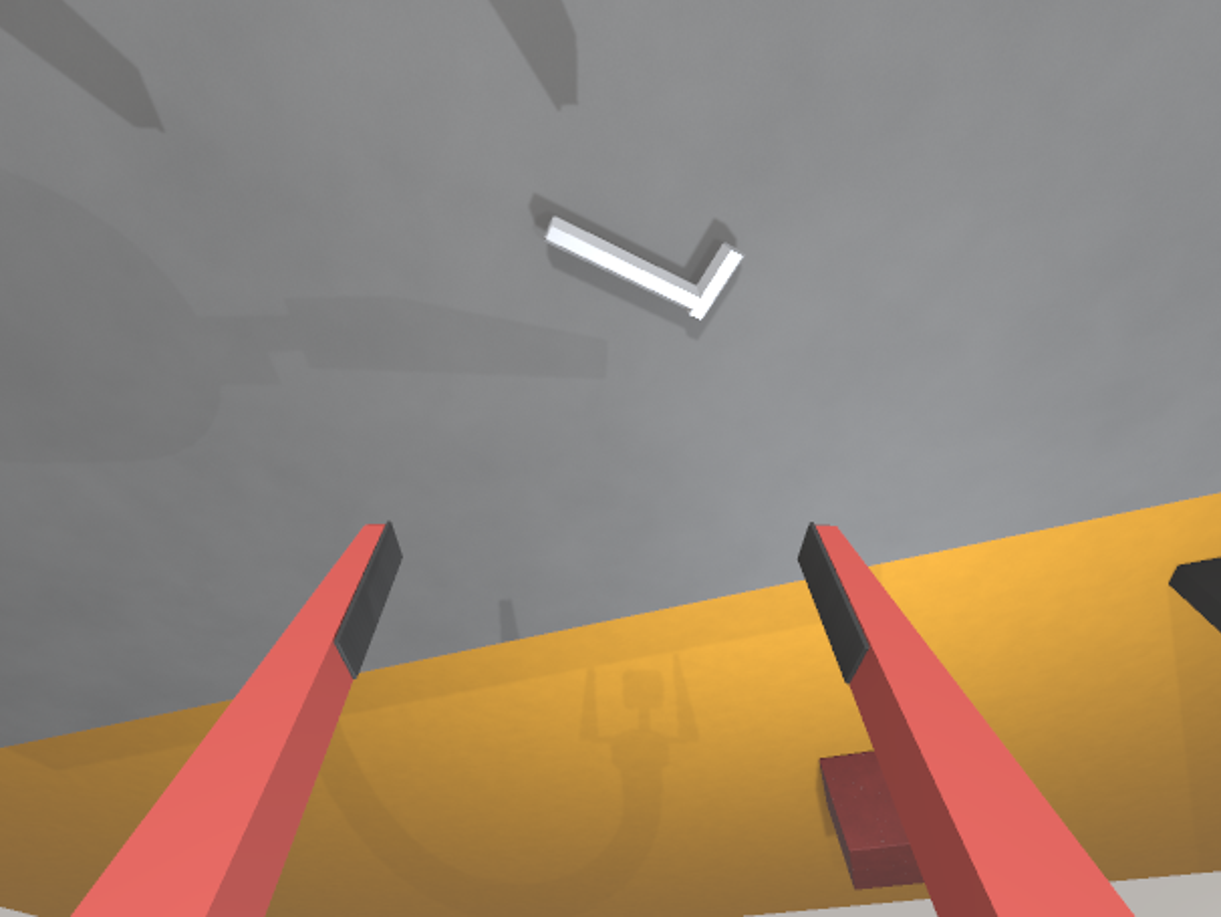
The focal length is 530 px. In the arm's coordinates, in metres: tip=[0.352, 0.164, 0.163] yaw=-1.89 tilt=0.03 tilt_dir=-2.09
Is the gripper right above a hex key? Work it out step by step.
Hex key: pixel (647, 271)
Spot straight below the gripper: (592, 373)
Gap right in the image ≈ 0.018 m
Gap up in the image ≈ 0.043 m
Image right, in the arm's axes = (cos(yaw), sin(yaw)) = (cos(-1.89), sin(-1.89)) = (-0.314, -0.949)
Image up, in the arm's axes = (-sin(yaw), cos(yaw)) = (0.949, -0.314)
Move = gap right * image right + gap up * image up = 0.018 * (-0.314, -0.949) + 0.043 * (0.949, -0.314) = (0.035, -0.031) m
Target = tip + move = (0.352, 0.164) + (0.035, -0.031) = (0.387, 0.133) m
Distance to move = sqrt(0.035^2 + (-0.031)^2) = 0.047 m
Lined up (within 0.02 m)? 0.047 >= 0.02, so no
